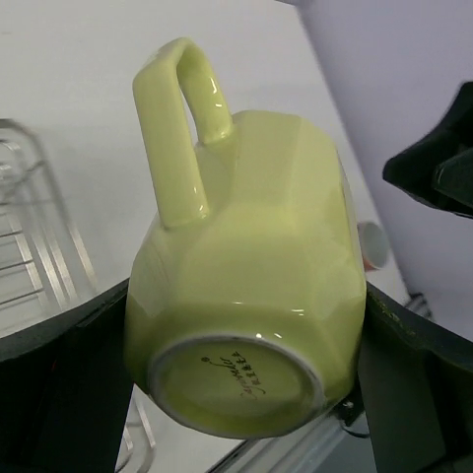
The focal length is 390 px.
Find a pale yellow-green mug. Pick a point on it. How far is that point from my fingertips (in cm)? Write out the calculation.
Where the fingertips would meet: at (250, 285), depth ≈ 14.9 cm
Pale yellow-green mug: at (245, 301), depth ≈ 9.1 cm
Forward = object depth - fingertip depth = 9.1 - 14.9 = -5.8 cm
Right of the fingertips ≈ 0.1 cm
Down from the fingertips ≈ -0.3 cm
Straight-line distance = sqrt(forward^2 + right^2 + down^2) = sqrt((-5.8)^2 + 0.1^2 + (-0.3)^2) = 5.8 cm
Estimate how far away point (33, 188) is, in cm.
40.6
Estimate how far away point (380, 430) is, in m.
0.11
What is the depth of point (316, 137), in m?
0.15
